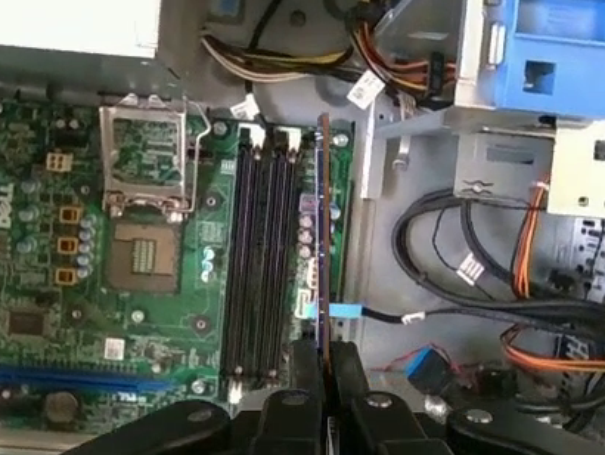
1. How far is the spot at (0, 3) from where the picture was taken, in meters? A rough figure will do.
That's 0.19 m.
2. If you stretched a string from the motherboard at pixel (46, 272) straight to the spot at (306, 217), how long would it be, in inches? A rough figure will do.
approx 6 in
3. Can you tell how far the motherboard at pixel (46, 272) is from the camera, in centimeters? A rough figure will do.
Roughly 34 cm.
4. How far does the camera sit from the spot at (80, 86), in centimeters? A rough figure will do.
32 cm from the camera.
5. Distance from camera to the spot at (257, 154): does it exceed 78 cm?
No
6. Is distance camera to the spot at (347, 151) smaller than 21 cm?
No
